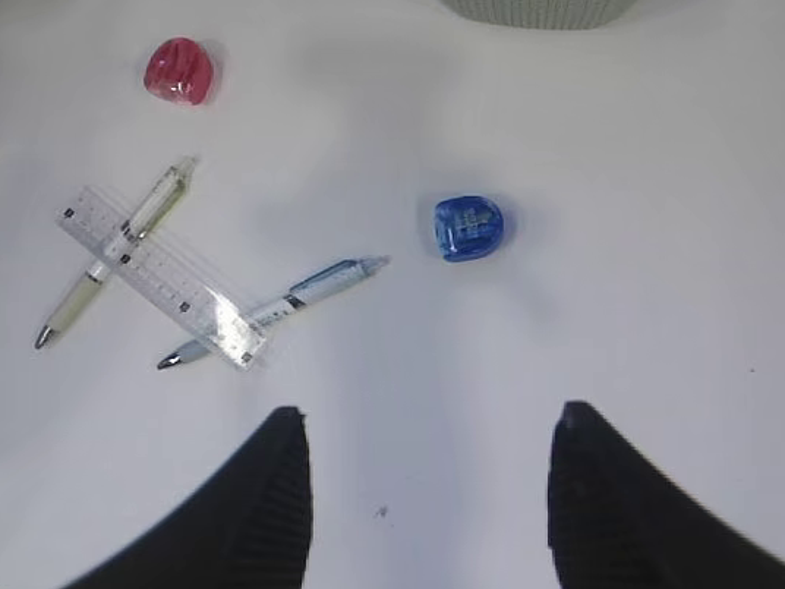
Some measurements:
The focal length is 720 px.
Not the length, the width: how wide is the blue pencil sharpener located at 466,227?
Answer: 1.6 inches.
Estimate the distance that separates the blue pencil sharpener located at 466,227 and the red pencil sharpener located at 179,68.
Answer: 8.4 inches.
For this image, determine the depth of the red pencil sharpener located at 179,68.
Answer: 18.1 inches.
What's the depth of the blue pencil sharpener located at 466,227 in this frame?
Answer: 16.6 inches.
